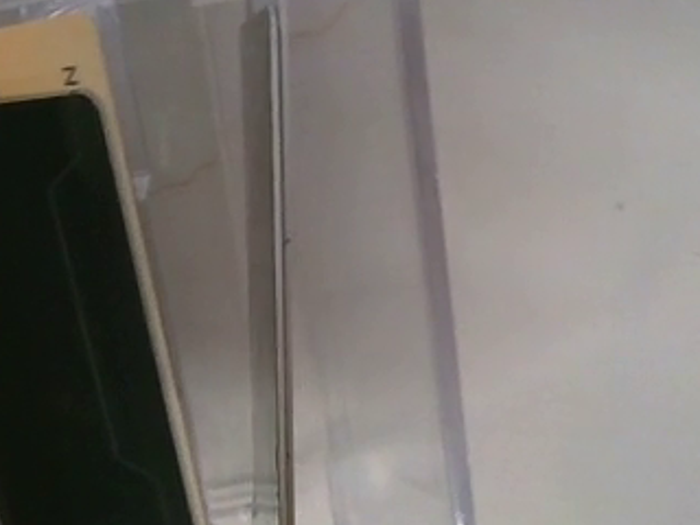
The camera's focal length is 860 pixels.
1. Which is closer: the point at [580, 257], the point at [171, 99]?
The point at [171, 99]
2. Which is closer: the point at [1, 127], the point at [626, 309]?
The point at [1, 127]
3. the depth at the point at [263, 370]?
16.3cm
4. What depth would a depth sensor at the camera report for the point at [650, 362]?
18.5cm
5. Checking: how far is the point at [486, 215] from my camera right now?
17.0cm
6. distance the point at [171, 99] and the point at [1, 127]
4.5cm
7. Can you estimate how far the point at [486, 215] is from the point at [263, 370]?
5.2cm
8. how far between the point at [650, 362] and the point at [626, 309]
1.4cm
